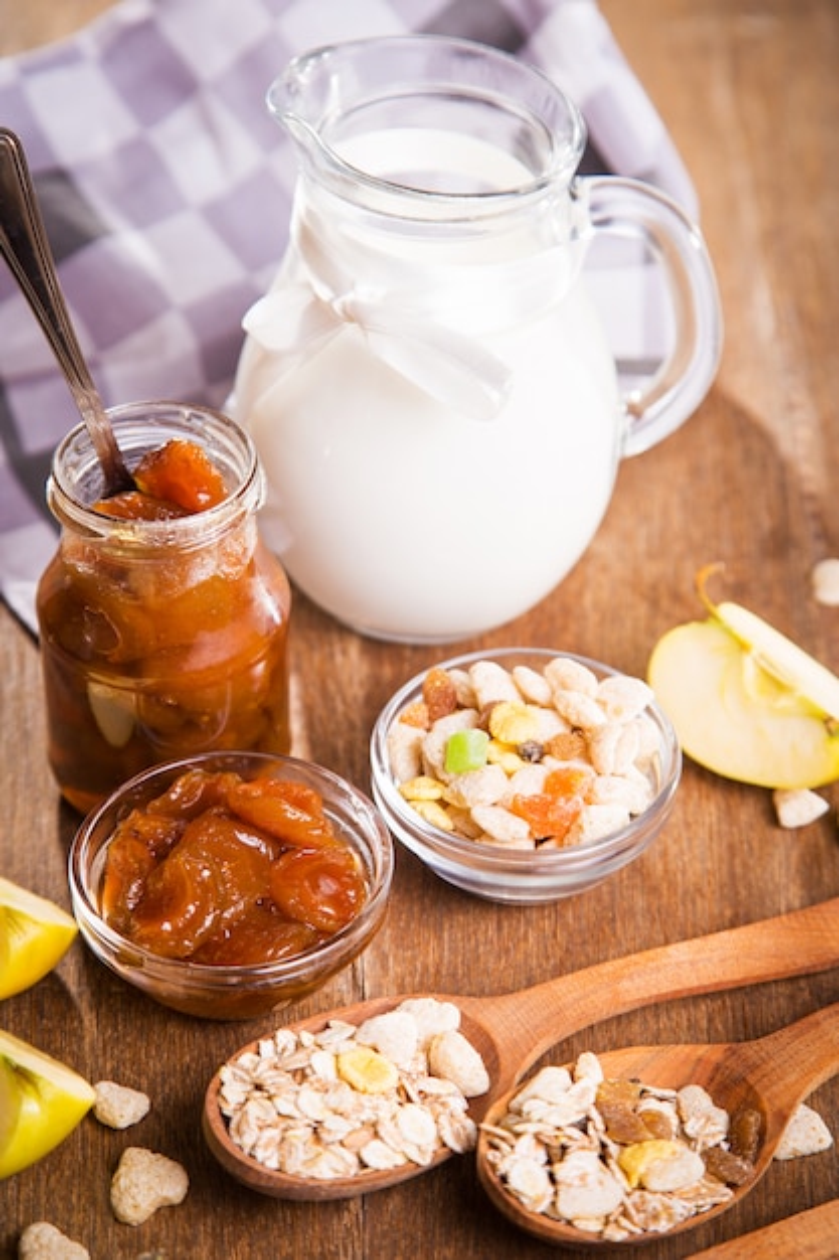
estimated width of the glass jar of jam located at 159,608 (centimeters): 6.6
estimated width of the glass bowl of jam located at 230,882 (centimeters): 8.1
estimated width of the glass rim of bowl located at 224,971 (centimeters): 8.0
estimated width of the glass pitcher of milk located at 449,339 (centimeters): 13.1
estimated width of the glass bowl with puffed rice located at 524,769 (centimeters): 8.2
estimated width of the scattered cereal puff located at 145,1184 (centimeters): 1.9
